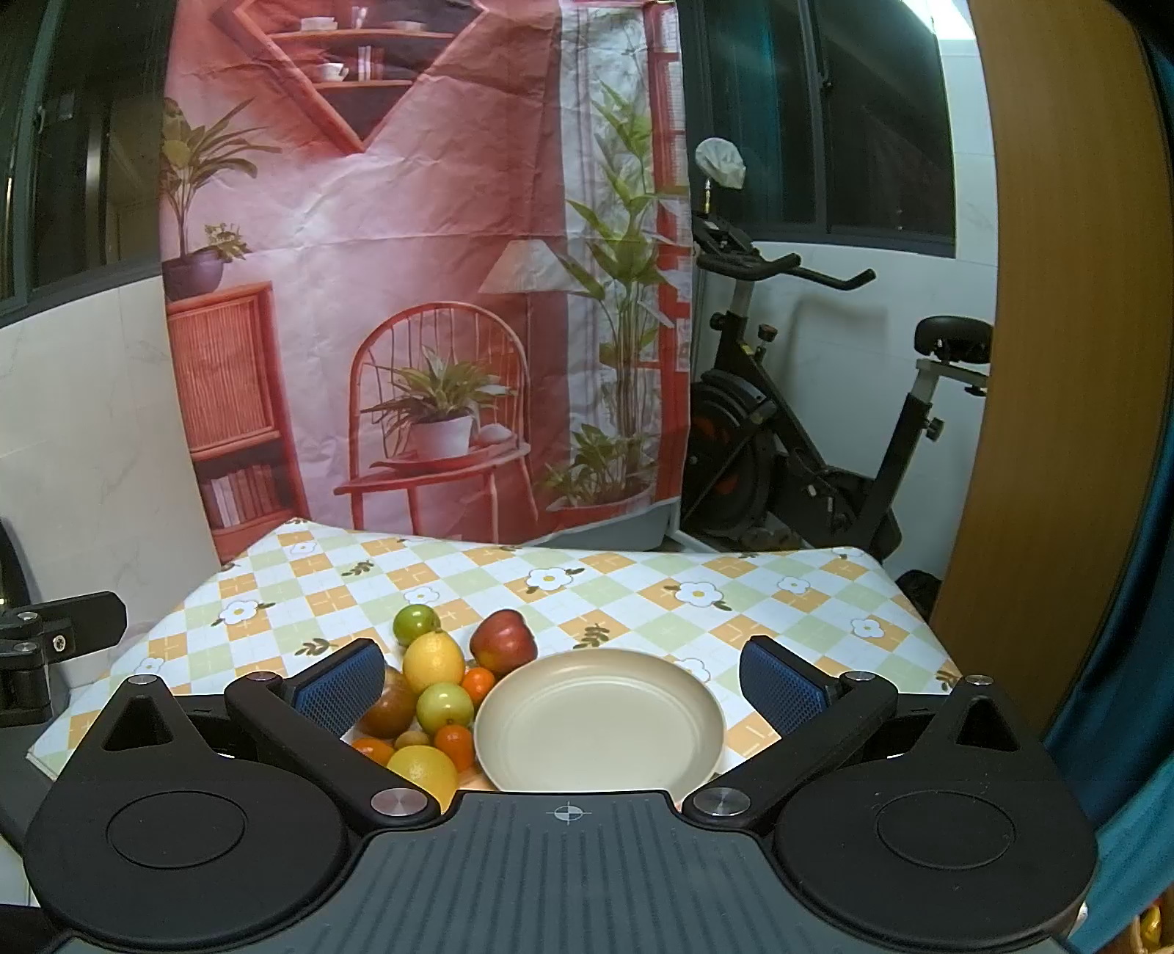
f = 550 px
Is the large red apple wider than 29 millimetres in width?
Answer: Yes.
Could you work out how the lemon at (425, 766) must move to reach the beige plate at (580, 720), in terms of the camera's left/right, up/down and forward/back? Measure in millimetres.
Answer: 109 right / 2 up / 94 forward
Tell me the move, in the camera's own directions (left/right, up/down, forward/back), that brings the large red apple at (503, 643) to where the lemon at (425, 766) is. Measure in millimetres.
Answer: 43 left / 60 down / 125 back
